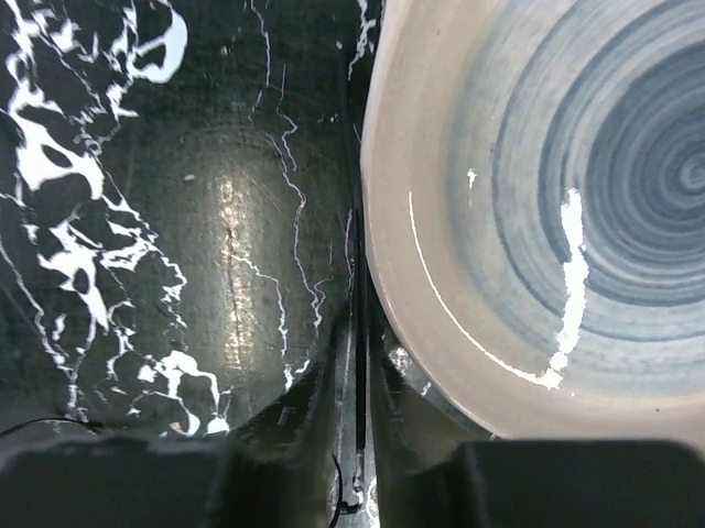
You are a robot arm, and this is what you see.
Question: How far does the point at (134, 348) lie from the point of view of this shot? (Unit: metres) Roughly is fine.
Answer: 0.16m

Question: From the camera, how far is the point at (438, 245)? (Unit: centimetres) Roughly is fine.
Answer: 13cm

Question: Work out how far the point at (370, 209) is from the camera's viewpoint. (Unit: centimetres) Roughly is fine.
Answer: 12cm

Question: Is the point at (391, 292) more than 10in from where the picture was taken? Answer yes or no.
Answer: No

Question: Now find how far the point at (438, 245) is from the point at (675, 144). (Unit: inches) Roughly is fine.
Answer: 3in

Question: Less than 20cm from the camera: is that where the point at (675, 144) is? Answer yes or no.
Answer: Yes

